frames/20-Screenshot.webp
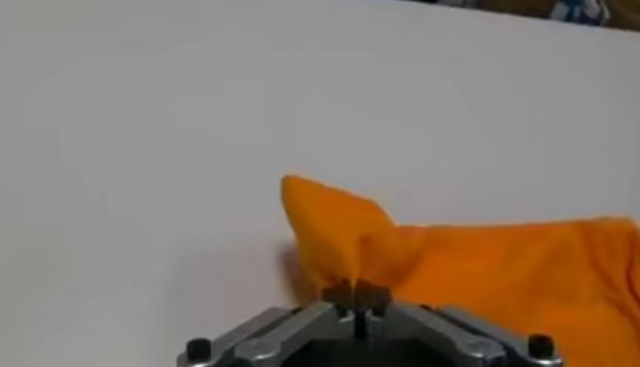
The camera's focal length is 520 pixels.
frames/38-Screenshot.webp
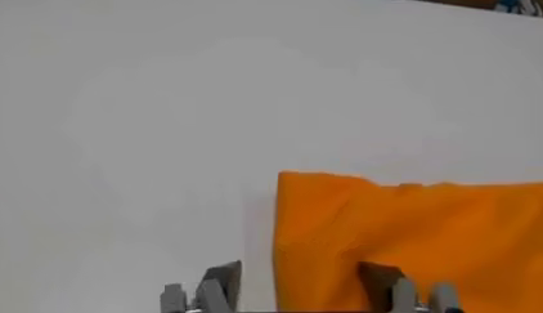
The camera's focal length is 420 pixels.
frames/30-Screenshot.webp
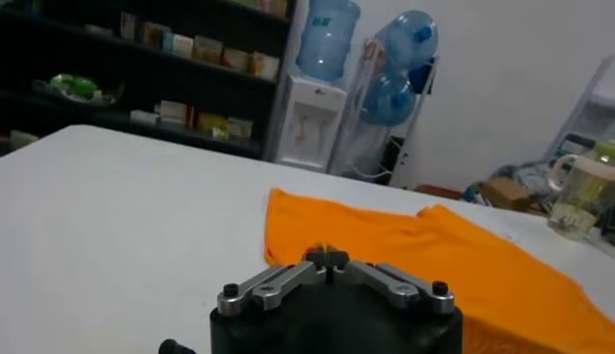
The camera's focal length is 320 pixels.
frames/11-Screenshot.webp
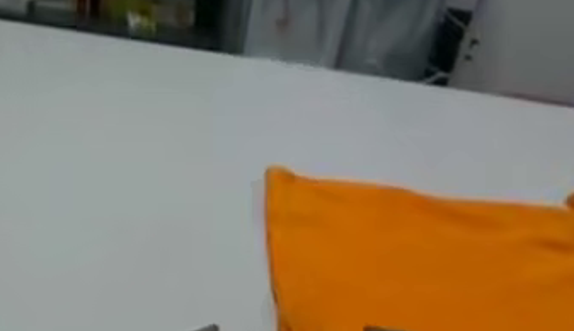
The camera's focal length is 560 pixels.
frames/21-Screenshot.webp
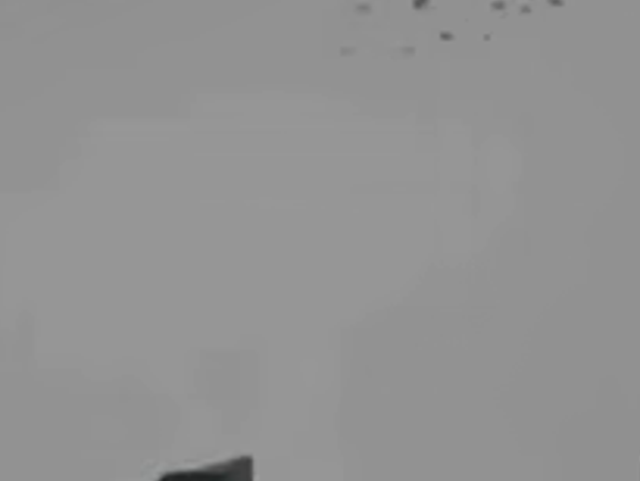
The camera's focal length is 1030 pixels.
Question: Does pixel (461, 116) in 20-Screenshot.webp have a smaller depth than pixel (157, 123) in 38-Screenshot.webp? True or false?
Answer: false

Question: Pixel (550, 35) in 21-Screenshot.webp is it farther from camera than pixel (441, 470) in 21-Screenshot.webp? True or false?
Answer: true

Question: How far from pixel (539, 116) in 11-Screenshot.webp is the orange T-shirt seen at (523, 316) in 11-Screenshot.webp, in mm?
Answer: 463 millimetres

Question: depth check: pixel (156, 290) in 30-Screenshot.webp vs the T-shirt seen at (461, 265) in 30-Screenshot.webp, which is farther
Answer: the T-shirt seen at (461, 265) in 30-Screenshot.webp

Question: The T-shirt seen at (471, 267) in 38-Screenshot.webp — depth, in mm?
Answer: 272 millimetres

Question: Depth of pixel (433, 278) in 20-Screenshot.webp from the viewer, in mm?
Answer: 294 millimetres

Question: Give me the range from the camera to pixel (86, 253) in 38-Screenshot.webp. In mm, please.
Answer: 232 millimetres

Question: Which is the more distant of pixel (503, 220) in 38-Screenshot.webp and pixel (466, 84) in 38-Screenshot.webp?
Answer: pixel (466, 84) in 38-Screenshot.webp

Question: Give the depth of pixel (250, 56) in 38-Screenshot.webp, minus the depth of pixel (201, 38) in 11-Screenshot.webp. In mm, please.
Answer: -1463 millimetres

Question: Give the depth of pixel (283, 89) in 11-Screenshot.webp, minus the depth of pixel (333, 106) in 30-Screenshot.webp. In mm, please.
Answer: -984 millimetres

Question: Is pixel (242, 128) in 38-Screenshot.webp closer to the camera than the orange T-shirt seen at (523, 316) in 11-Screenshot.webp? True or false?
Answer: true

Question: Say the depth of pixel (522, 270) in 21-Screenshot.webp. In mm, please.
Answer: 352 millimetres

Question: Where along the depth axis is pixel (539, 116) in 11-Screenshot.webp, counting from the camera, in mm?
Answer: 778 millimetres

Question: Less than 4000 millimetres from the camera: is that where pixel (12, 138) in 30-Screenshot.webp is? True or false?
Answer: true

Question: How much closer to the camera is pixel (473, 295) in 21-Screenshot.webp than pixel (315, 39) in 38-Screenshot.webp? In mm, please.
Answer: 117 millimetres

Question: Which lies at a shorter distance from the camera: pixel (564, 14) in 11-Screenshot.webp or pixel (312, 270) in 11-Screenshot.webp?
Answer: pixel (312, 270) in 11-Screenshot.webp

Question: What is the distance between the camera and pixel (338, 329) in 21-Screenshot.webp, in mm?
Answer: 341 millimetres

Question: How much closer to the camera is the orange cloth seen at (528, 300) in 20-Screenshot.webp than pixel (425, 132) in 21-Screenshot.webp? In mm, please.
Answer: 114 millimetres

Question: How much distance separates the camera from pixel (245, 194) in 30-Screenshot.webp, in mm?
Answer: 538 millimetres

